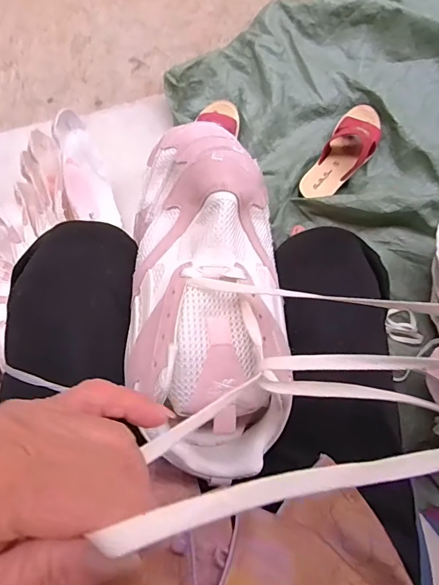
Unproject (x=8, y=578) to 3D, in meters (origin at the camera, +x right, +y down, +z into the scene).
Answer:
(-0.065, 0.088, 0.132)

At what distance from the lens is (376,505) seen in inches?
13.35

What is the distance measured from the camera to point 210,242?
0.33m

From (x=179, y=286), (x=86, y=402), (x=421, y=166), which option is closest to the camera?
(x=86, y=402)

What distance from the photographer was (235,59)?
2.800 ft

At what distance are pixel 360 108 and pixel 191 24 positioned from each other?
39.3 centimetres

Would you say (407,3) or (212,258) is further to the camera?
(407,3)

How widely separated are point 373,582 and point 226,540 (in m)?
0.15

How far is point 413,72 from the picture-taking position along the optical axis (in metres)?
0.88

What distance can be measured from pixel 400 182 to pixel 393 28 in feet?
1.01

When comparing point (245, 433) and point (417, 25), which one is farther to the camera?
point (417, 25)

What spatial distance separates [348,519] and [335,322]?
0.16m

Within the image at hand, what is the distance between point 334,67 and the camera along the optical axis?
33.84 inches

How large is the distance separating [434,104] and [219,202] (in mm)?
770

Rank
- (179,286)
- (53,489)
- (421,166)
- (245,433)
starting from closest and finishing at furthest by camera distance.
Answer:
(53,489) → (179,286) → (245,433) → (421,166)

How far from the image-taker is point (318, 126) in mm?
851

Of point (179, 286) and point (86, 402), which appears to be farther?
point (179, 286)

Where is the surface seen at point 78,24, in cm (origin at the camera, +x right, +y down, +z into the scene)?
(-29.3, -55.7, 89.5)

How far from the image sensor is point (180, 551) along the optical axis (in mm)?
225

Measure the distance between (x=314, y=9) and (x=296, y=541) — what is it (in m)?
0.94

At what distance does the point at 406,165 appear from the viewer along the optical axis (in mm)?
835

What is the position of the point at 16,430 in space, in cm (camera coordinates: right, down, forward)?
(-7.1, 4.8, 15.1)

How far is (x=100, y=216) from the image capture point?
0.75m
